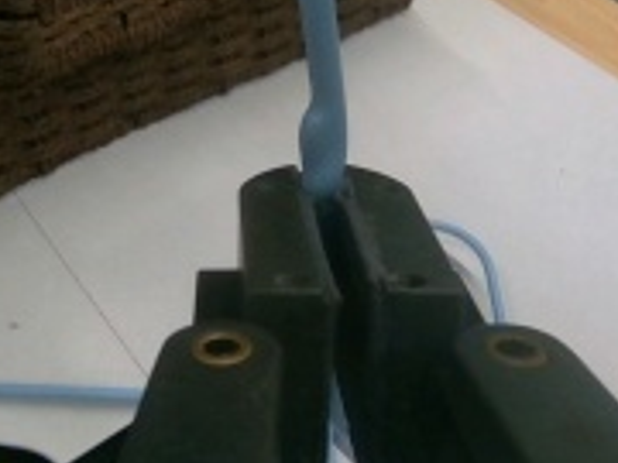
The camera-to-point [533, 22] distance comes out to 47.1cm.
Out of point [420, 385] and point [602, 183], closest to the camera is point [420, 385].
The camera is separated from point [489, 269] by 32.0cm.
